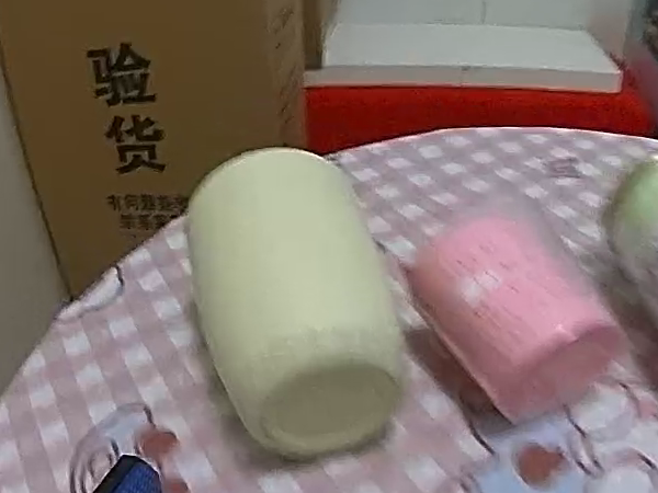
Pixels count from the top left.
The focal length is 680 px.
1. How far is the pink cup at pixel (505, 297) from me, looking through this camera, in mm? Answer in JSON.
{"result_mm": 240}
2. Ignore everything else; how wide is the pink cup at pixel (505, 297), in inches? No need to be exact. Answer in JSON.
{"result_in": 2}
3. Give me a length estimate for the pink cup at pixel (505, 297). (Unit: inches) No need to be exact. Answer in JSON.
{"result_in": 3}
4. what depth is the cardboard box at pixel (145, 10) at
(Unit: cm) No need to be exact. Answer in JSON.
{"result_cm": 83}
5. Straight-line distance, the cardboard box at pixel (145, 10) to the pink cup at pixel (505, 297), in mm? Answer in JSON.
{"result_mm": 817}
